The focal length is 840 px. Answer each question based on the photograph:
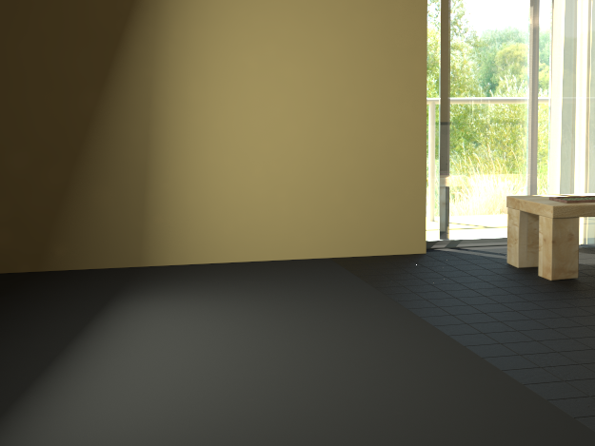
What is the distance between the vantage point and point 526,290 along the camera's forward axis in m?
4.30

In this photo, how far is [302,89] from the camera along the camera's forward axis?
16.6 ft

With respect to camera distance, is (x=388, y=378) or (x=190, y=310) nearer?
(x=388, y=378)

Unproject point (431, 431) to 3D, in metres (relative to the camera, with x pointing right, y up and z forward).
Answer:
(0.39, -0.60, 2.49)

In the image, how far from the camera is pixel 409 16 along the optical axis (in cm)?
514

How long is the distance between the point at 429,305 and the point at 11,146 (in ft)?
8.11

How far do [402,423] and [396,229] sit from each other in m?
2.83

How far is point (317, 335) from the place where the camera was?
3.50 metres

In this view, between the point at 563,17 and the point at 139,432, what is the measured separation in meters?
4.05

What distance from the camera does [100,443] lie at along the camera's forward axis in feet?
7.88

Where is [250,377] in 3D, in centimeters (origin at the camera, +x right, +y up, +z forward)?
(-16, -53, 297)

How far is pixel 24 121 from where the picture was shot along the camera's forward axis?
4699mm

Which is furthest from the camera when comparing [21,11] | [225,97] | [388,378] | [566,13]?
[566,13]

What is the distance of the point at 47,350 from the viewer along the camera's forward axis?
329 centimetres

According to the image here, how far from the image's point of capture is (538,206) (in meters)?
4.62

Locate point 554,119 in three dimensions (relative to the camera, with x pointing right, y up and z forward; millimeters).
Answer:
(1652, 668, 5413)

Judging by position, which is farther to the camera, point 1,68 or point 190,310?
point 1,68

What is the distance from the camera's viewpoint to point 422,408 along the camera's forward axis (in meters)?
2.67

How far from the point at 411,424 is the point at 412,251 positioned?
9.40 feet

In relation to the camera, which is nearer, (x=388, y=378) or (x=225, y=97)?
(x=388, y=378)

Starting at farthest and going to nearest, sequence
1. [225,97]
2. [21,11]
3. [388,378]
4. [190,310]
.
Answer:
1. [225,97]
2. [21,11]
3. [190,310]
4. [388,378]

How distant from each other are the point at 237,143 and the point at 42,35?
1.27 metres

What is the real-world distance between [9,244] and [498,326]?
2754 mm
